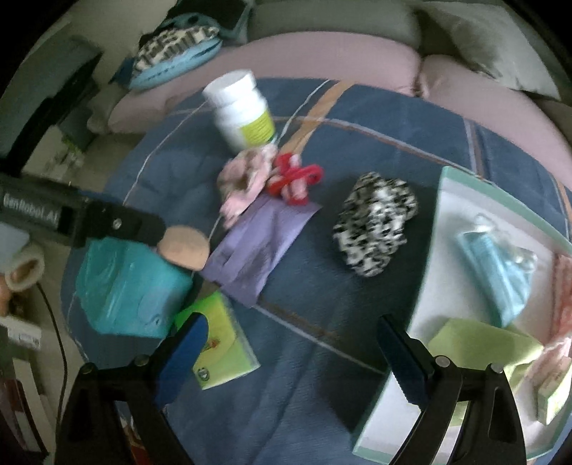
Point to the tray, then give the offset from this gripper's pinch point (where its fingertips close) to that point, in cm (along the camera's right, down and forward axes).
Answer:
(393,411), offset (7.4, 7.8, -1.5)

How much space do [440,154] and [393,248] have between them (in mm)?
147

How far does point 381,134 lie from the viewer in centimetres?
20.8

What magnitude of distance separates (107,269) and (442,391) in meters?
0.191

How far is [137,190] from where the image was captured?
0.863ft

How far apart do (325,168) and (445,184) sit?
0.120 m

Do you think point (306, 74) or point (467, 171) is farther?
point (306, 74)

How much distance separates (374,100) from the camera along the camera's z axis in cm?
23.7

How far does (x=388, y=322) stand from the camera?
0.094 meters

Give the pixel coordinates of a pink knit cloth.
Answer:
(565, 286)

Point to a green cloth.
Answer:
(479, 347)

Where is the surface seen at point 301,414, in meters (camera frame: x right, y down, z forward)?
(0.008, 0.117, 0.128)

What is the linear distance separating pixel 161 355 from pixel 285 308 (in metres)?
0.105

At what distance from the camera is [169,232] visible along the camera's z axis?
6.34 inches

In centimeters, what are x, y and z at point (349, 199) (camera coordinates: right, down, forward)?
(4.7, -4.2, 16.6)

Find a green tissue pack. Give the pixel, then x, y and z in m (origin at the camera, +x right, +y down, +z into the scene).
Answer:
(222,343), at (-0.046, 0.063, 0.137)

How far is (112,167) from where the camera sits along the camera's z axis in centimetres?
117.0

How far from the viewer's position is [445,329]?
4.71 inches

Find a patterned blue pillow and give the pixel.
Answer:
(172, 57)

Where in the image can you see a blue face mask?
(497,258)

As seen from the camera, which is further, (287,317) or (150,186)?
(150,186)

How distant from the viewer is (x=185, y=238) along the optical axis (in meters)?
0.169
